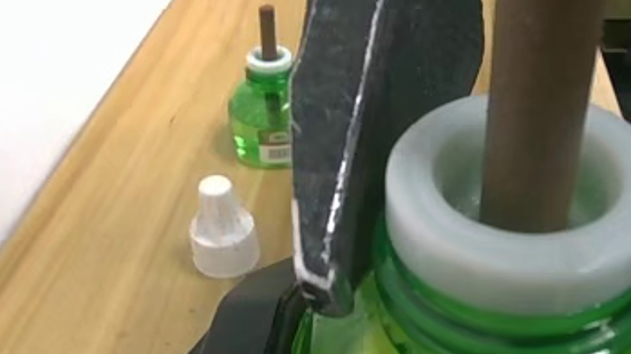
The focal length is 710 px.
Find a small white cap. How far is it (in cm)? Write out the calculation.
Pixel: (223, 233)
Edge pixels: (212, 175), (230, 277)
Size in pixels = sqrt((230 - 212)**2 + (277 - 175)**2) = 104 px
True size ~ 4.1 cm
Distance from the camera = focal length * true size / size in pixels = 710 * 4.1 / 104 = 28.0 cm
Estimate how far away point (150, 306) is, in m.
0.265
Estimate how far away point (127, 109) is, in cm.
36.5
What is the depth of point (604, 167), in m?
0.064
